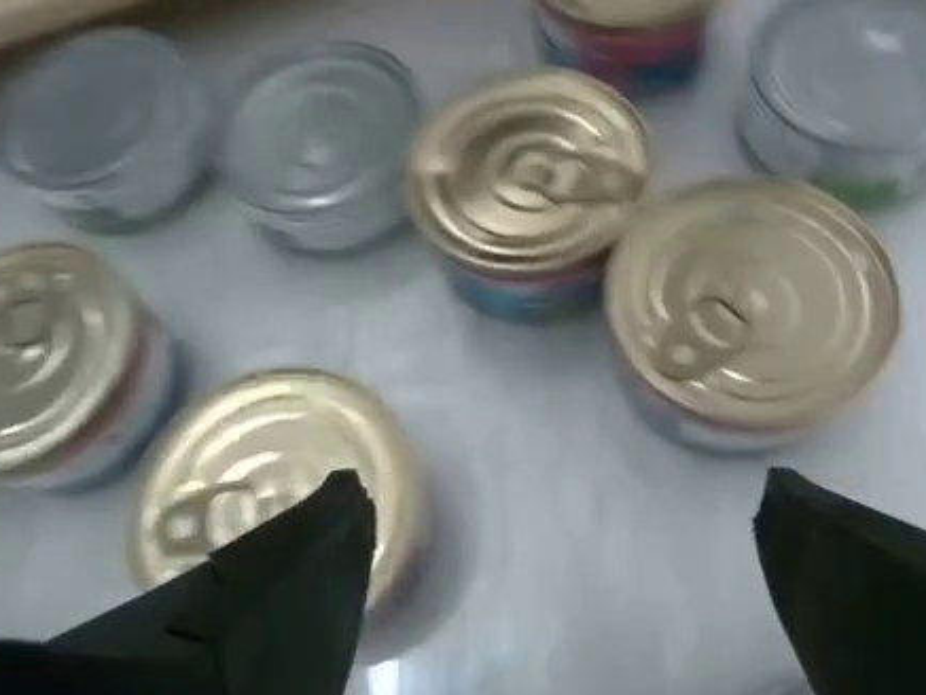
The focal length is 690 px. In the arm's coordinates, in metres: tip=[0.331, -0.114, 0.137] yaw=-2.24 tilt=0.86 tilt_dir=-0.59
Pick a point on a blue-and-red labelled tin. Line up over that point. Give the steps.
Blue-and-red labelled tin: at (632, 41)
Going straight down, the gripper lands at: (569, 639)
Gap right in the image: about 0.037 m
Gap up in the image: about 0.211 m
Image right, in the arm's axes = (cos(yaw), sin(yaw)) = (cos(-2.24), sin(-2.24)) = (-0.620, -0.784)
Image up, in the arm's axes = (-sin(yaw), cos(yaw)) = (0.784, -0.620)
Move = gap right * image right + gap up * image up = 0.037 * (-0.620, -0.784) + 0.211 * (0.784, -0.620) = (0.142, -0.160) m
Goal = tip + move = (0.331, -0.114) + (0.142, -0.160) = (0.473, -0.274) m
Distance to move = sqrt(0.142^2 + (-0.160)^2) = 0.214 m
Lined up before moving (within 0.02 m)? 0.214 >= 0.02, so no
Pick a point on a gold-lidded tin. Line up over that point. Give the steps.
Gold-lidded tin: at (289, 424)
Going straight down, the gripper lands at: (569, 639)
Gap right in the image: about -0.084 m
Gap up in the image: about 0.057 m
Image right, in the arm's axes = (cos(yaw), sin(yaw)) = (cos(-2.24), sin(-2.24)) = (-0.620, -0.784)
Image up, in the arm's axes = (-sin(yaw), cos(yaw)) = (0.784, -0.620)
Move = gap right * image right + gap up * image up = -0.084 * (-0.620, -0.784) + 0.057 * (0.784, -0.620) = (0.097, 0.031) m
Goal = tip + move = (0.331, -0.114) + (0.097, 0.031) = (0.428, -0.083) m
Distance to move = sqrt(0.097^2 + 0.031^2) = 0.102 m
Lined up before moving (within 0.02 m)? 0.102 >= 0.02, so no
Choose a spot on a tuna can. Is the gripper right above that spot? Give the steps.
Tuna can: at (528, 166)
Going straight down, the gripper lands at: (569, 639)
Gap right in the image: about -0.006 m
Gap up in the image: about 0.147 m
Image right, in the arm's axes = (cos(yaw), sin(yaw)) = (cos(-2.24), sin(-2.24)) = (-0.620, -0.784)
Image up, in the arm's axes = (-sin(yaw), cos(yaw)) = (0.784, -0.620)
Move = gap right * image right + gap up * image up = -0.006 * (-0.620, -0.784) + 0.147 * (0.784, -0.620) = (0.119, -0.086) m
Goal = tip + move = (0.331, -0.114) + (0.119, -0.086) = (0.450, -0.200) m
Distance to move = sqrt(0.119^2 + (-0.086)^2) = 0.147 m
Lined up (within 0.02 m)? 0.147 >= 0.02, so no
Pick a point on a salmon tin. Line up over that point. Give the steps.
Salmon tin: at (39, 369)
Going straight down, the gripper lands at: (569, 639)
Gap right in the image: about -0.174 m
Gap up in the image: about 0.081 m
Image right, in the arm's axes = (cos(yaw), sin(yaw)) = (cos(-2.24), sin(-2.24)) = (-0.620, -0.784)
Image up, in the arm's axes = (-sin(yaw), cos(yaw)) = (0.784, -0.620)
Move = gap right * image right + gap up * image up = -0.174 * (-0.620, -0.784) + 0.081 * (0.784, -0.620) = (0.171, 0.086) m
Goal = tip + move = (0.331, -0.114) + (0.171, 0.086) = (0.502, -0.028) m
Distance to move = sqrt(0.171^2 + 0.086^2) = 0.191 m
Lined up before moving (within 0.02 m)? 0.191 >= 0.02, so no
